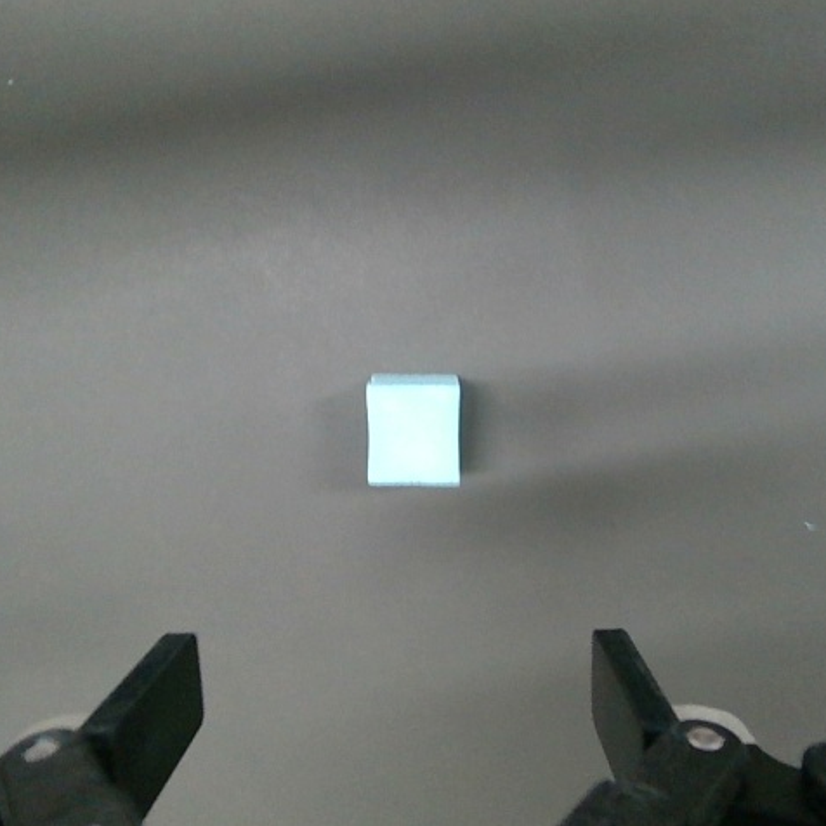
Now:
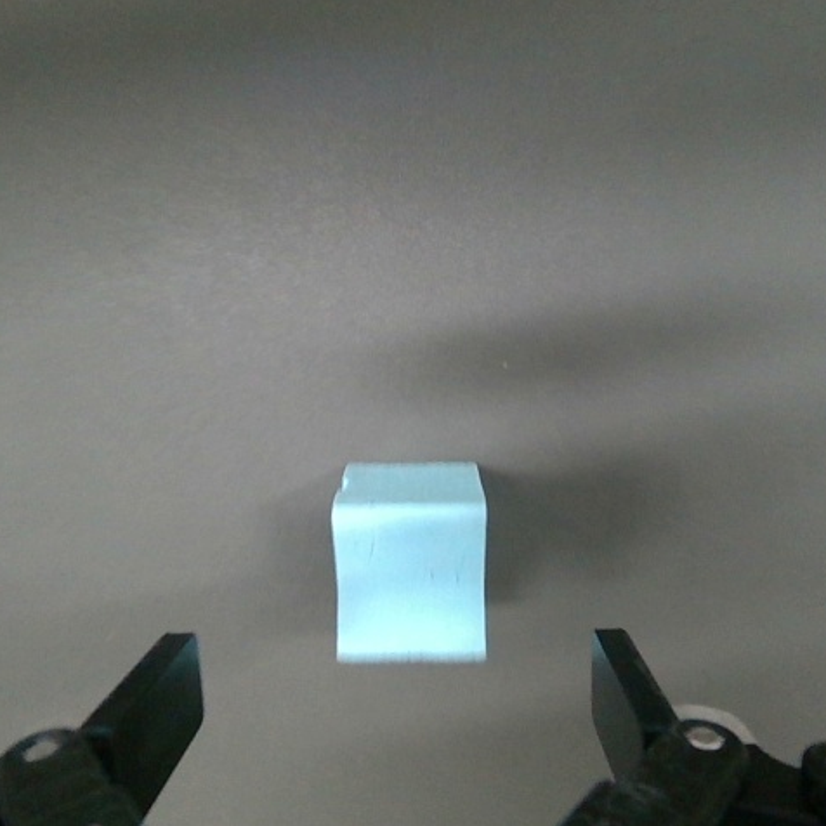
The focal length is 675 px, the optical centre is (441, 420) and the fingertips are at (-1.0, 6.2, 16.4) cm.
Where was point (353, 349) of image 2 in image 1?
[377, 301]
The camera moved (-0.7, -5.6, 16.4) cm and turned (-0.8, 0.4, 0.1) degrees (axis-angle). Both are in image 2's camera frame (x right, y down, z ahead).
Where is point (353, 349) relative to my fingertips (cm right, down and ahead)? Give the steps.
Match in image 1: (377, 301)
Lens distortion: small
Corrected for the turn = (377, 301) rotated by (0.8, -0.4, -0.1) degrees = (372, 291)
Shift in y = 291 - 349 = -58 px
Pixels from centre = 291 - 420 = -129 px
Depth = (focal length * move down - pixels from centre * move ahead) / shift = (675 * (-5.6) - (-129) * 16.4) / (-58) = (-3780 - (-2115.6)) / (-58) = -1664.4 / (-58) = 28.7 cm
Right of the camera = (x - centre x) * depth / focal length = (353 - 441) * 28.7 / 675 = -3.7 cm
Down from the camera = (y - centre y) * depth / focal length = (349 - 420) * 28.7 / 675 = -3.0 cm
Offset = (right, down, depth) - fingertips = (-3.7, -3.0, 28.7) - (-1.0, 6.2, 16.4) = (-2.7, -9.2, 12.3) cm
Would the fingertips close on that exact spot? no
